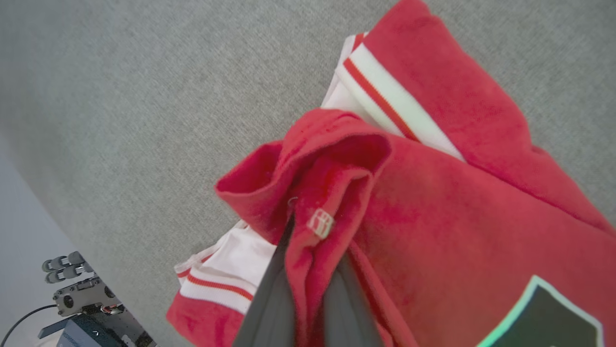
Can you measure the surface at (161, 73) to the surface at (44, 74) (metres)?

I get 0.127 metres.

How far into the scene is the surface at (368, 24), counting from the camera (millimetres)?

About 116 millimetres from the camera.

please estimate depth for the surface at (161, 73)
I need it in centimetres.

Somewhere near 15.2 centimetres.

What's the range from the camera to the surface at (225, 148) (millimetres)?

140 millimetres.

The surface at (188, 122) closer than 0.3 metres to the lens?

Yes.

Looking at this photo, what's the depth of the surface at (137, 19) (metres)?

It's roughly 0.156 metres from the lens.

